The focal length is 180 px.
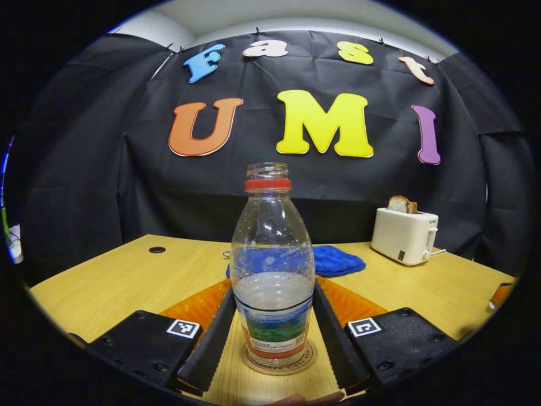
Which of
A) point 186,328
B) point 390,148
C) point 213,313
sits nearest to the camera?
point 186,328

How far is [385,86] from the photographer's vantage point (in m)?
0.495

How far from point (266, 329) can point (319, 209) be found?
47.3 cm

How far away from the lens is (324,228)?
1.822ft

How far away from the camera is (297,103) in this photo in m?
0.530

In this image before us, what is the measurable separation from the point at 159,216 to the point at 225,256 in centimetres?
34.6

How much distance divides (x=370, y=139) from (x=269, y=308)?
626 millimetres

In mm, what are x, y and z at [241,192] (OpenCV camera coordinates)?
(-90, -39, 550)

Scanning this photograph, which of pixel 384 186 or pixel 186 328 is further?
pixel 384 186

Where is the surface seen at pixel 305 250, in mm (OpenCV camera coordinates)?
(22, 34, 108)

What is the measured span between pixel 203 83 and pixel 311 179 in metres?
0.666

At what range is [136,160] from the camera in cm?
55.3

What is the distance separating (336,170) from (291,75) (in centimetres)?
46.7

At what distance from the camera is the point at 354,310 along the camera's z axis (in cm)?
8.2

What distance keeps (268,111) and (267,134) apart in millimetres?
107

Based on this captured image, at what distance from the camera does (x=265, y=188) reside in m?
0.107

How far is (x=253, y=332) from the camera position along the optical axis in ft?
0.339

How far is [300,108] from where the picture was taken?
0.529 m

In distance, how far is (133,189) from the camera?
1.891 ft

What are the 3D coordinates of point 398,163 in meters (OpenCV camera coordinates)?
(0.449, -0.163, 0.504)

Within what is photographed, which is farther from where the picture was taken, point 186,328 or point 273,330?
point 273,330

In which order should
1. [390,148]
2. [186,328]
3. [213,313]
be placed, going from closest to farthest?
[186,328] < [213,313] < [390,148]

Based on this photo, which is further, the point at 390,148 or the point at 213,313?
the point at 390,148
